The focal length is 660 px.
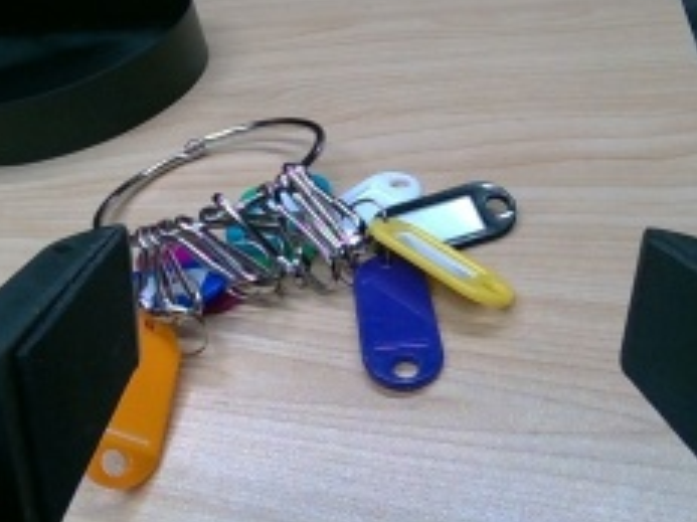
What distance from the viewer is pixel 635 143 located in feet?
0.767

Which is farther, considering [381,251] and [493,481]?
[381,251]

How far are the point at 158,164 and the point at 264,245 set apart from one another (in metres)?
0.091

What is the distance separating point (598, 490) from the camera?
0.144 metres

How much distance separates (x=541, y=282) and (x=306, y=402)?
7.6 cm

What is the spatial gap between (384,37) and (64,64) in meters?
0.187

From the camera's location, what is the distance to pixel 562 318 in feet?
0.593

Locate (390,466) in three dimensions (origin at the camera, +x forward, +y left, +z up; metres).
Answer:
(0.156, -0.010, -0.048)

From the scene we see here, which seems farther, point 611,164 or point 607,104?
point 607,104

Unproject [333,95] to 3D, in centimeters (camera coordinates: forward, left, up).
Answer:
(29.5, 0.7, 7.5)

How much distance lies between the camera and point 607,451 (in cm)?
15.1

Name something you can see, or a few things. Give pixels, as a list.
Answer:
- metal ring (291, 233)

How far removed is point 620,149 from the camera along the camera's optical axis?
0.233m

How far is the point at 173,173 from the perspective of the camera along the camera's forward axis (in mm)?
267

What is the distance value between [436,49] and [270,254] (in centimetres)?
16.5

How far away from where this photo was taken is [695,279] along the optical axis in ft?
0.275

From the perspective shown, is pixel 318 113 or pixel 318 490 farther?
pixel 318 113

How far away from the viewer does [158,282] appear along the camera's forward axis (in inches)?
7.37
